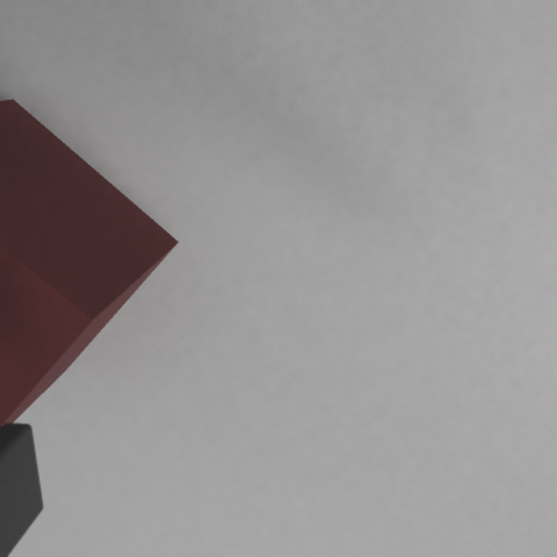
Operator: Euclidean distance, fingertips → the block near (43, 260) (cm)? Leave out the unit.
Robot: 8.2
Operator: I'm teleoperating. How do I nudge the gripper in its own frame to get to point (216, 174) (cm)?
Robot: left 4.1, then up 3.8, then forward 9.1
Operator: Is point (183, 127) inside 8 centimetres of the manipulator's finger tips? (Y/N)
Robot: N
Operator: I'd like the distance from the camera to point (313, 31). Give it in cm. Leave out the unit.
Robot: 17.4
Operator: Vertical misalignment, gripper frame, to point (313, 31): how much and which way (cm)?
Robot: up 7.7
